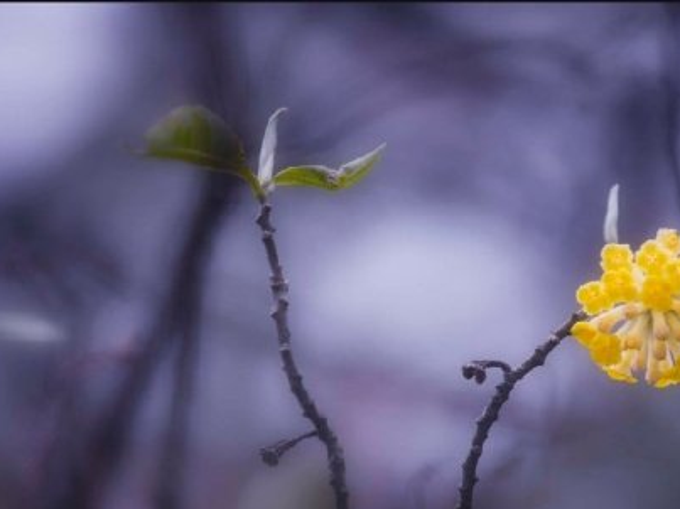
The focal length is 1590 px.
check: width of the young green leaf located at (198, 142) < 3 centimetres? Answer: yes
how big is the green leaf pair located at (232, 159) lengthwise
Measure in centimetres. Digits only. Answer: 6.0
What distance separates the young green leaf located at (198, 142) from the flower cluster located at (658, 310)? Measure in centimetres. Digits only. Answer: 13.7
Tell me the distance from the viewpoint to the young green leaf located at (198, 142). Measure in centimetres. Digits only. Answer: 43.4
